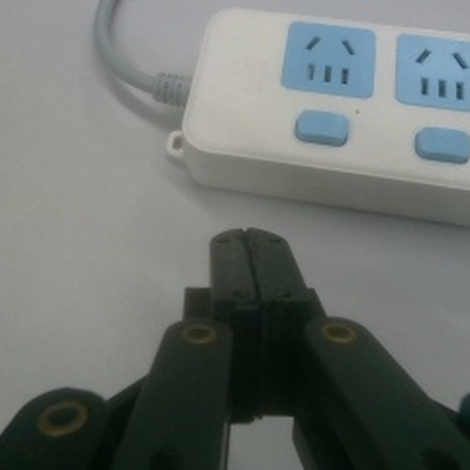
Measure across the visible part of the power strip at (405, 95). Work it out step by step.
Real size ≈ 7.2 cm
Opposite edges: (392, 212), (413, 29)
Size in pixels = √((413 - 392)² + (212 - 29)²) = 184 px
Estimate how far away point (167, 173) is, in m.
0.180
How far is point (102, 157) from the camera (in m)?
0.184
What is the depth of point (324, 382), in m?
0.064
